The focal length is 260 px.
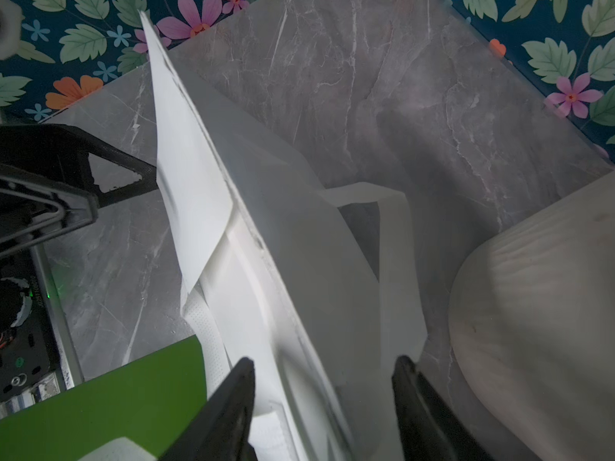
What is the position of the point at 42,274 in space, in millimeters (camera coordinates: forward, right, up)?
(376, -370, -57)

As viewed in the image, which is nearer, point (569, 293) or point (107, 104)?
point (569, 293)

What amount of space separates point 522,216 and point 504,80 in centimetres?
20.4

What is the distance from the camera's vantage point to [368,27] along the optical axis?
427mm

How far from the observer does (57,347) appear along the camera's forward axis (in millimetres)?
348

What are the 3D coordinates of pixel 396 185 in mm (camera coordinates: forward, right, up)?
(354, 125, 59)

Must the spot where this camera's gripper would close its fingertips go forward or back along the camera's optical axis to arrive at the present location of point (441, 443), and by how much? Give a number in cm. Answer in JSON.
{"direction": "back", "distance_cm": 3.7}

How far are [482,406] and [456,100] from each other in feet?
1.24

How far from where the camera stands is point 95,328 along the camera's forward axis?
0.35 meters

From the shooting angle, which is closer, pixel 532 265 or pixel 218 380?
pixel 532 265

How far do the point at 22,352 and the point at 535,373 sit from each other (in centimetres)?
53.1

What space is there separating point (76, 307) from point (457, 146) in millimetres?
566

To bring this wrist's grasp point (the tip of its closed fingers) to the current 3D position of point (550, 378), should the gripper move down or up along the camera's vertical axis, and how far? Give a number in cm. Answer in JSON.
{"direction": "down", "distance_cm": 3.0}

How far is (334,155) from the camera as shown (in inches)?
14.77

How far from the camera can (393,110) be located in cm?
38.3

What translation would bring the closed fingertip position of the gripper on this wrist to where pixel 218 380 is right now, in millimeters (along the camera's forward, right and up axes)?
(131, -80, -71)

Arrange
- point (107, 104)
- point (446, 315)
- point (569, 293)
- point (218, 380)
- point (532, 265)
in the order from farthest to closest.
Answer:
point (107, 104) → point (446, 315) → point (218, 380) → point (532, 265) → point (569, 293)

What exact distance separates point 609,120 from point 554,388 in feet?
1.26

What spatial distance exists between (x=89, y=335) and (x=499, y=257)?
18.97 inches

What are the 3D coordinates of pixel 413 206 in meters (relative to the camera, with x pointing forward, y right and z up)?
(0.345, 0.145, 0.031)

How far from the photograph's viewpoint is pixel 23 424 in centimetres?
16.9

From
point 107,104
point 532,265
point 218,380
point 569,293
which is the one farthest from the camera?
point 107,104

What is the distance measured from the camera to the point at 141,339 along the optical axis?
34.1cm

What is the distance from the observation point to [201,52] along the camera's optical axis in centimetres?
44.8

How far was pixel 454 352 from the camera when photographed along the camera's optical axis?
29.5 centimetres

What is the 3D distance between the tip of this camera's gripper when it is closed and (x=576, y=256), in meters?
0.16
